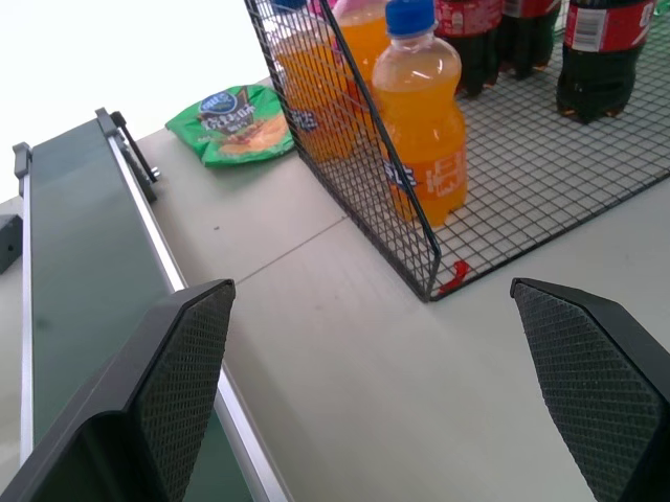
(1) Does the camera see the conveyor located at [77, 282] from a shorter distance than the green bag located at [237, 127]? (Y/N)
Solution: Y
